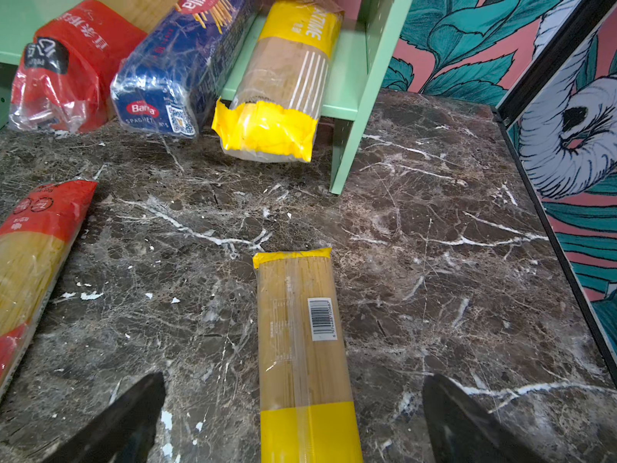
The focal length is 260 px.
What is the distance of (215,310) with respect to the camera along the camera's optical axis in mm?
265

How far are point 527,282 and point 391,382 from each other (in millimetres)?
222

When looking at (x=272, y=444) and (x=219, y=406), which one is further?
(x=219, y=406)

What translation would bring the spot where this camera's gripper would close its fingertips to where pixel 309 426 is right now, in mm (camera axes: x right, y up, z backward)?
(7, -91, -108)

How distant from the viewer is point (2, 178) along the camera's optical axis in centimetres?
31.0

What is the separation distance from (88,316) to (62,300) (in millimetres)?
34

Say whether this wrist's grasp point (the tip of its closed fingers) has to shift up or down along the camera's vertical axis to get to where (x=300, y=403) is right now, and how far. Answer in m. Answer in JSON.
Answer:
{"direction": "down", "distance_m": 0.079}

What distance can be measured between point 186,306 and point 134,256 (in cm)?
8.7

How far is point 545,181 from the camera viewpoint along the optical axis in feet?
1.617

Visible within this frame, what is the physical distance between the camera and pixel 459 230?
36.8cm

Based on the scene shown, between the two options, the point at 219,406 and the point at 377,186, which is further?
the point at 377,186

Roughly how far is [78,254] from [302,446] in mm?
295

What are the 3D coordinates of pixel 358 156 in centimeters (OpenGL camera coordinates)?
(7.7, 10.9, -41.8)

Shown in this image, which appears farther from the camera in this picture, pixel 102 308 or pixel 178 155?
pixel 178 155

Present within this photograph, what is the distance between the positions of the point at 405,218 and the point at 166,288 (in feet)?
1.013

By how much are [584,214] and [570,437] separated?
1.028ft

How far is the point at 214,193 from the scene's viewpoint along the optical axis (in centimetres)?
34.4

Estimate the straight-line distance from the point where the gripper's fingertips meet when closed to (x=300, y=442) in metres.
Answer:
0.142

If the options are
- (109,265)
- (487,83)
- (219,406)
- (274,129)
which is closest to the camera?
(274,129)

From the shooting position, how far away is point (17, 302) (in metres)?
0.215

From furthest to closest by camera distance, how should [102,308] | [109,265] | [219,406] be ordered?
[109,265] → [102,308] → [219,406]

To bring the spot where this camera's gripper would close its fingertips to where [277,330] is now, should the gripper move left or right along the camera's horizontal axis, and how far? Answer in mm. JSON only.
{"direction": "left", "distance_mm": 23}

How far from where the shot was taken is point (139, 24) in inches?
9.29

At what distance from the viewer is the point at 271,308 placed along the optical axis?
0.824ft

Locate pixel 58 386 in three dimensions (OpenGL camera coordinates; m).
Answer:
(-0.222, -0.128, -0.212)

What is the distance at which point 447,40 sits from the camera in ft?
1.658

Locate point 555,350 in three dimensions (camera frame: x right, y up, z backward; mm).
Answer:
(268, -122, -297)
